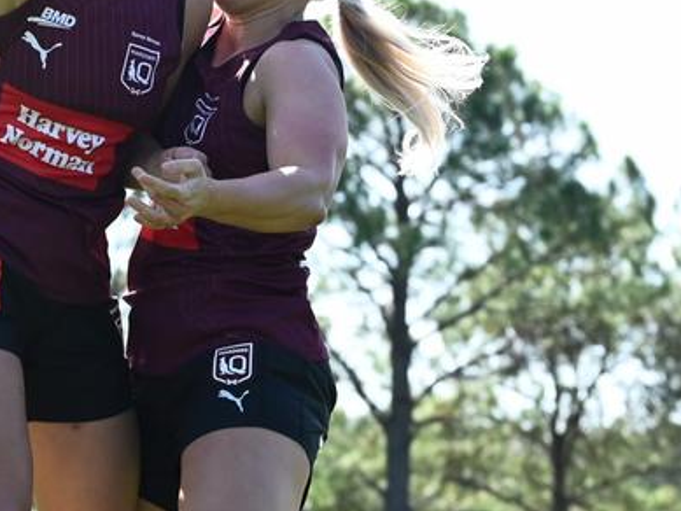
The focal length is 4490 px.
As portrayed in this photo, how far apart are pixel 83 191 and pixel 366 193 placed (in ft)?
215

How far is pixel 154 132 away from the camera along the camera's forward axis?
1050cm

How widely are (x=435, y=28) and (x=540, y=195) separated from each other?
65.1 m

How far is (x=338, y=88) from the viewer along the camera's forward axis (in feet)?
33.2

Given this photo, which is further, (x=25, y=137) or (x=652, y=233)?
(x=652, y=233)

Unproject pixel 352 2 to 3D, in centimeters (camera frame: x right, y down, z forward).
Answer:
(3, -62, 1091)

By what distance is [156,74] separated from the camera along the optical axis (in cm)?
1030

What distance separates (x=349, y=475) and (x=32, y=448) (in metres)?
69.5

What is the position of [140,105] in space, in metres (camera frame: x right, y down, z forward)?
(-0.46, -0.34, 10.25)

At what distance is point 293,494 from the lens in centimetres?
971

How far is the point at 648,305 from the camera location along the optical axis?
78388 mm

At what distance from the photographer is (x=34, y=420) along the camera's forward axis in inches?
393

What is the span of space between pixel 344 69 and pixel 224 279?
2.86ft

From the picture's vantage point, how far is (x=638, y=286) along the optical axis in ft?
251

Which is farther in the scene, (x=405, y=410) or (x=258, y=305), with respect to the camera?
(x=405, y=410)

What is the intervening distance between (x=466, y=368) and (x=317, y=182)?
68966 mm

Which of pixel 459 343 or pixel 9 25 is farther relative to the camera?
pixel 459 343

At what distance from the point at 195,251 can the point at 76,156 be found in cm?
34

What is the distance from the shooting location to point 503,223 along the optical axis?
254 ft

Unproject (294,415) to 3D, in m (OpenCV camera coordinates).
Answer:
(-0.10, 0.35, 9.77)

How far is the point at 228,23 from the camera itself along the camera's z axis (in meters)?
10.7
